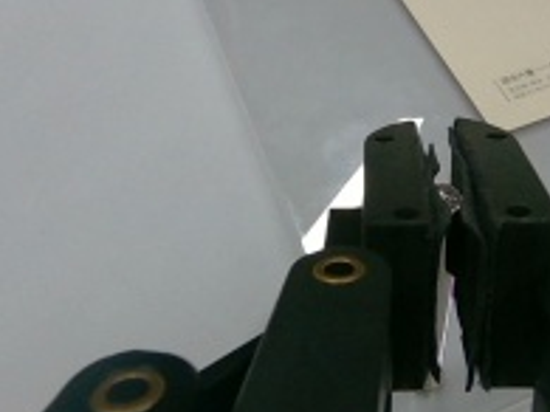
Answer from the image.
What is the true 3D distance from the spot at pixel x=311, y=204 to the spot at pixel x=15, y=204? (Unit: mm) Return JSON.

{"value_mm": 82}

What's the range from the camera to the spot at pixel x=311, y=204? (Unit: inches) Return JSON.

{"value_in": 6.6}

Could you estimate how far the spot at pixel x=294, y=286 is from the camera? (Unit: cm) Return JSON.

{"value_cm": 7.5}

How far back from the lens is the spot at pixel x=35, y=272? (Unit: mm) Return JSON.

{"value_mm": 170}

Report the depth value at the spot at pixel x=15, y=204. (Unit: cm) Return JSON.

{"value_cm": 18.5}

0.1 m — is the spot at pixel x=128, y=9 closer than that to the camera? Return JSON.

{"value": false}

